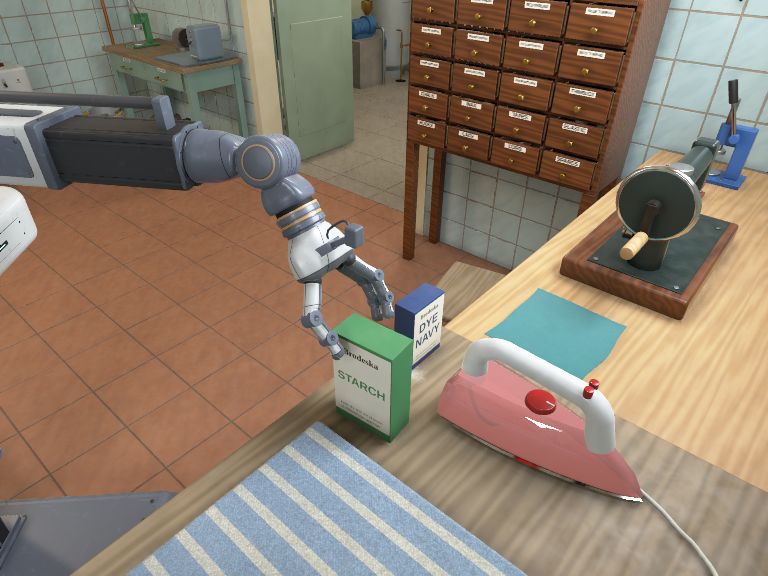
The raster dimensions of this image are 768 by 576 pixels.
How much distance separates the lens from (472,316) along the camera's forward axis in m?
1.082

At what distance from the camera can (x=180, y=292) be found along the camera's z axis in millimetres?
2447

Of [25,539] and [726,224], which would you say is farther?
[726,224]

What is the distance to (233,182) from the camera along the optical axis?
11.417 ft

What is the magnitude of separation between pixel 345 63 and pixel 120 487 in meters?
3.131

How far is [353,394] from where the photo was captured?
73.8 cm

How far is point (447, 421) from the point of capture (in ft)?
2.549

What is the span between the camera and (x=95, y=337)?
7.149 feet

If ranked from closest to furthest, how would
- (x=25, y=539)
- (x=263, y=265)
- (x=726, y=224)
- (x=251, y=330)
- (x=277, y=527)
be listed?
(x=277, y=527) → (x=25, y=539) → (x=726, y=224) → (x=251, y=330) → (x=263, y=265)

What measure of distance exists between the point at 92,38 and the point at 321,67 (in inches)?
67.78

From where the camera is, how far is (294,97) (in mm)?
3519

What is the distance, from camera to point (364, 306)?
2371 millimetres

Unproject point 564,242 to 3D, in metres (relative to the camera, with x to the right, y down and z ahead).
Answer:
(0.460, -0.116, 1.337)

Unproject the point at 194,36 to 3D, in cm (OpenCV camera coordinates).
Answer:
(-110.2, -146.3, 304.9)

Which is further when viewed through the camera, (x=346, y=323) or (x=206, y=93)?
(x=206, y=93)

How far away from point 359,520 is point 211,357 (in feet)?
5.257

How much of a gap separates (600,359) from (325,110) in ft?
10.617

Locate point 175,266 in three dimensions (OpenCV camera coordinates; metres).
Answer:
(-1.046, -0.108, 2.631)

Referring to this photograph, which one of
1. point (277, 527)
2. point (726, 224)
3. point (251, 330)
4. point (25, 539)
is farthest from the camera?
point (251, 330)

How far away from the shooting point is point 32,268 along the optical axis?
8.544ft

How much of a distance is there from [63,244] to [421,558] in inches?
113.08

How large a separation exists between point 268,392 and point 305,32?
249.9cm

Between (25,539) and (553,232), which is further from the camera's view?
(553,232)
